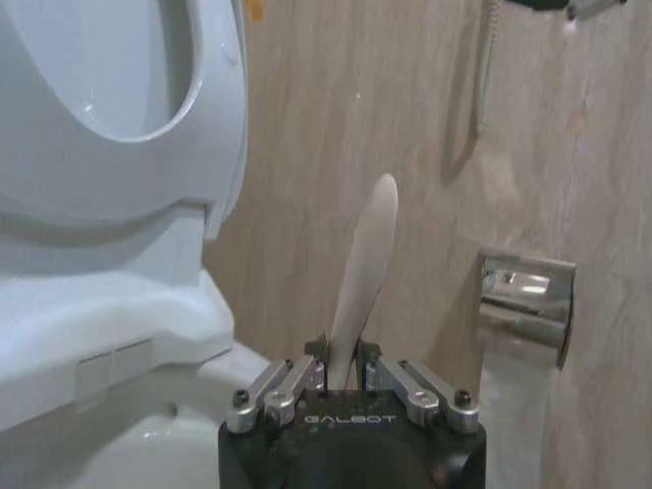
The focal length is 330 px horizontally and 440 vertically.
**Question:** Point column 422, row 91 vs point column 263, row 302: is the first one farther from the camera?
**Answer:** no

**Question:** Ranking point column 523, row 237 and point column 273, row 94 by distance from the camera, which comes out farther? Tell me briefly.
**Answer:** Looks like point column 273, row 94.

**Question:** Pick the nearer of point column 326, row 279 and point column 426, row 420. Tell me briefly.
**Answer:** Point column 426, row 420, I think.

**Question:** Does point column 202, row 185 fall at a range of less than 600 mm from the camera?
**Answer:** yes

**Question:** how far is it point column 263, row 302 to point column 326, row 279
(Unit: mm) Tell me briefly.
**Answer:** About 178 mm, straight-line.

